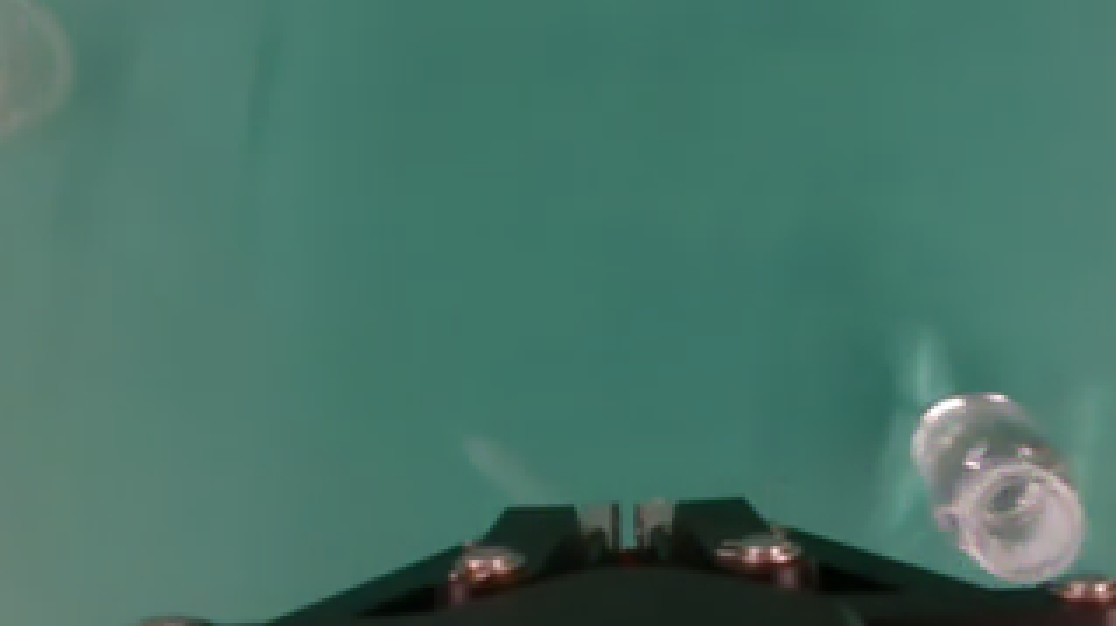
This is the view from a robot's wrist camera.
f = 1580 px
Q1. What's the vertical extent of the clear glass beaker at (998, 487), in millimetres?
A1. About 72 millimetres

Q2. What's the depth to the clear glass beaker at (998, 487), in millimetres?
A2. About 488 millimetres

